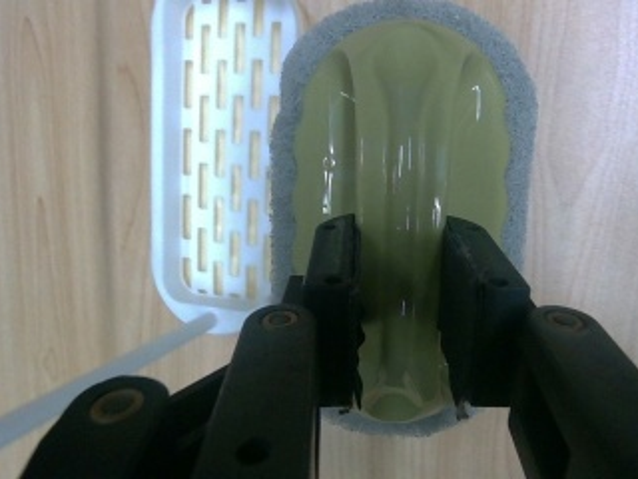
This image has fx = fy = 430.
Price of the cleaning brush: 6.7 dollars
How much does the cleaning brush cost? The cleaning brush costs 6.7 dollars.
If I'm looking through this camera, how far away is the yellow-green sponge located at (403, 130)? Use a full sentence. From where the picture was taken, the yellow-green sponge located at (403, 130) is about 3.7 in away.
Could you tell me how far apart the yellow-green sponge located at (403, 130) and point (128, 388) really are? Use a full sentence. Going straight from the yellow-green sponge located at (403, 130) to point (128, 388) covers 2.8 in.
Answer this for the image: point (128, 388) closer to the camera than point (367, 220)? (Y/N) Y
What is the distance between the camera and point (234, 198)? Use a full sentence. Point (234, 198) is at a depth of 8.3 in.
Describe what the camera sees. Two black gripper jaws are around a scrubbing brush with a glossy olive-green handle and a grey sponge-like base. Beside it is a white plastic basket with rows of slots, with a thin white bar at its lower end. Everything is seen from above against a light wood-grain surface.
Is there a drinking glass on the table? No, there is no drinking glass in view.
